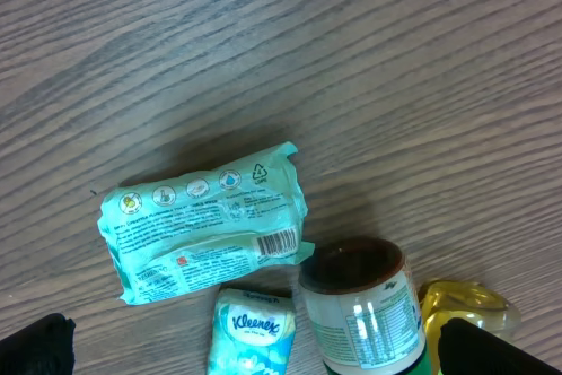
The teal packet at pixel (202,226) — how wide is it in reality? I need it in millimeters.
Around 70 millimeters.
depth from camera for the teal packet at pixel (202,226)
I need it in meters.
Around 0.216 meters.
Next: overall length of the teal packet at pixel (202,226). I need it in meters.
Around 0.120 meters.
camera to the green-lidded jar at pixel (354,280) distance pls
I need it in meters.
Around 0.201 meters.
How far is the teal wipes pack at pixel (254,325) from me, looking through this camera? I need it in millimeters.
Around 231 millimeters.
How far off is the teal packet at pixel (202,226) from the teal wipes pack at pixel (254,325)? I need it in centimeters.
Around 7.2 centimeters.
